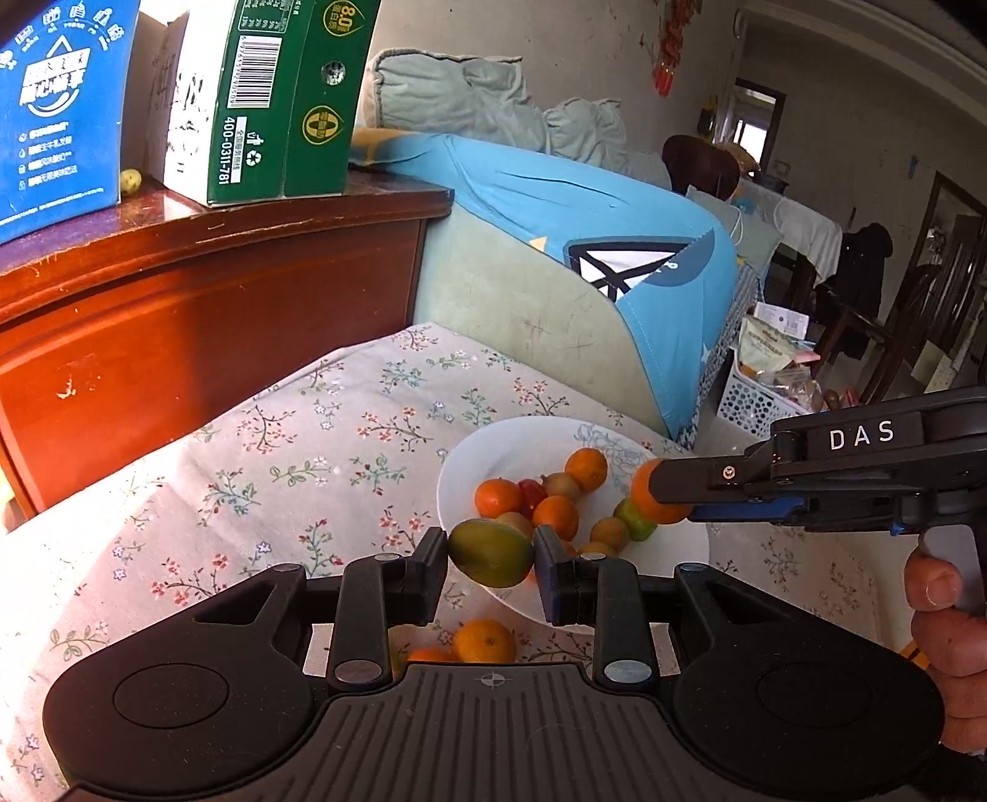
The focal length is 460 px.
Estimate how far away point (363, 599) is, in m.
0.08
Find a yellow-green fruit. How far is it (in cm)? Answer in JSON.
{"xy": [491, 553], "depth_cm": 14.1}
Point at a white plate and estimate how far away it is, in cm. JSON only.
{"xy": [516, 449], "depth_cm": 36.6}
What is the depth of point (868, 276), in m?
1.76
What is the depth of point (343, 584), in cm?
8.7
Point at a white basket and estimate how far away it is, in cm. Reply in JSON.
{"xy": [748, 405], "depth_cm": 115.9}
